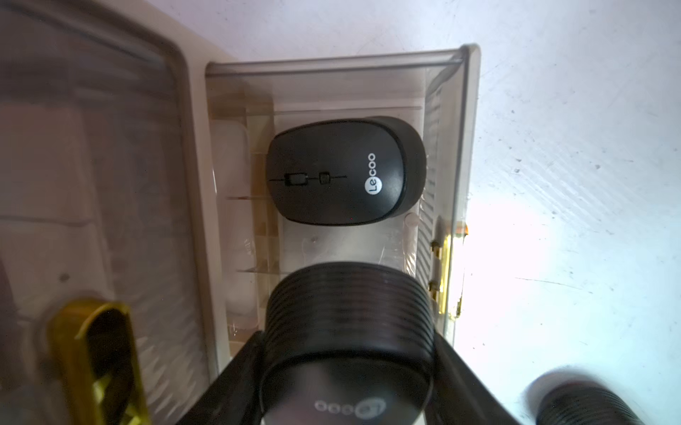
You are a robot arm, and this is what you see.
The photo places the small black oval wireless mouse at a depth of 133 mm.
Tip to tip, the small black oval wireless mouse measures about 96 mm.
